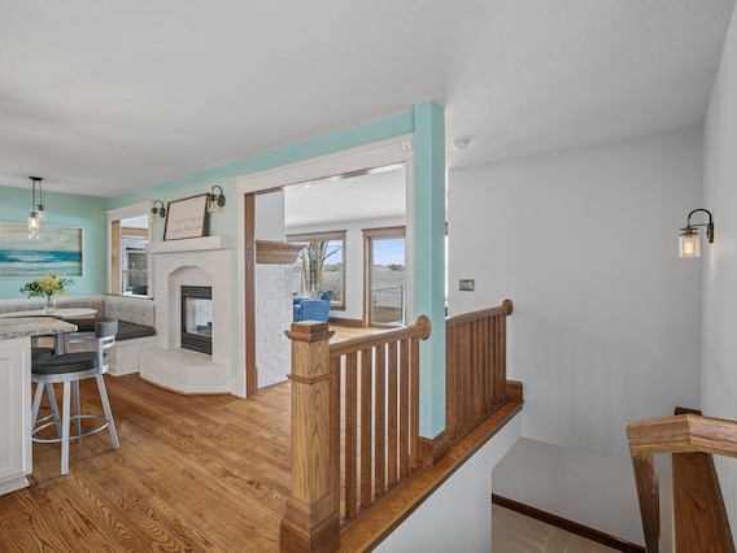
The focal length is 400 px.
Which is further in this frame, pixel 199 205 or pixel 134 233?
pixel 134 233

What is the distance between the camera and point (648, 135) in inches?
123

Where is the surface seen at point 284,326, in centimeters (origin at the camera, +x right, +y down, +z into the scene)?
(-91, 54, 430)

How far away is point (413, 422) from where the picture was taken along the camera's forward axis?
231 cm

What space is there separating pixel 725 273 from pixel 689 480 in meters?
1.68

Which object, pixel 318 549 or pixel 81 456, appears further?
pixel 81 456

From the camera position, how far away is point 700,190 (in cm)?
295

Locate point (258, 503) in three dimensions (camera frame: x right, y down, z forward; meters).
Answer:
(-0.59, 1.22, 2.14)

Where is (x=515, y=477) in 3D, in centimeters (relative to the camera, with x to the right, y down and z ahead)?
(145, 199, 406)

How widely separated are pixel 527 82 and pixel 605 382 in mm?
2390

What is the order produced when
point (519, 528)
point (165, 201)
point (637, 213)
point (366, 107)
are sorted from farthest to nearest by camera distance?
point (165, 201) → point (519, 528) → point (637, 213) → point (366, 107)

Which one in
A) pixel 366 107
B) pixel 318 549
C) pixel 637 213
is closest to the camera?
pixel 318 549

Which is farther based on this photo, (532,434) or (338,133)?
(532,434)

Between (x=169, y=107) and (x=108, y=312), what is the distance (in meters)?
4.11

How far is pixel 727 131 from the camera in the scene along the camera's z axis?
6.34 feet

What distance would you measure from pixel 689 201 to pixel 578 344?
1304 millimetres

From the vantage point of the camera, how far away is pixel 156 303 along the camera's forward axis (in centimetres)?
476

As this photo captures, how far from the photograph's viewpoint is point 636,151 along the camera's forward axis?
124 inches

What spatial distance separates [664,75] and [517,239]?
1.67 meters

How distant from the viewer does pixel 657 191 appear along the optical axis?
10.1 feet

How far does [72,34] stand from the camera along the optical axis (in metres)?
1.70

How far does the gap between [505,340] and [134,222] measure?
20.3 feet

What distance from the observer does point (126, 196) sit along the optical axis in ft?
17.2
